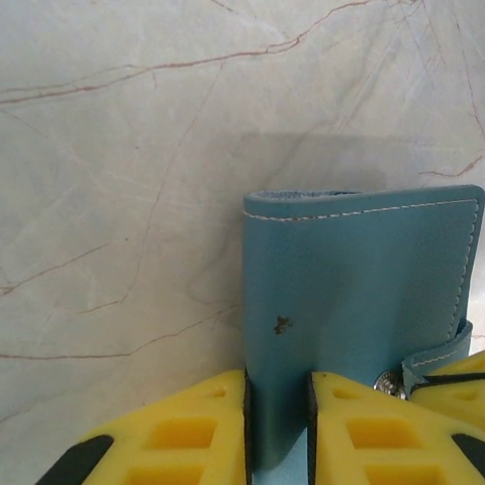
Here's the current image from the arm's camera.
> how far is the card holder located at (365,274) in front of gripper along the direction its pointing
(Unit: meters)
0.008
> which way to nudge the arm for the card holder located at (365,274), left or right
right
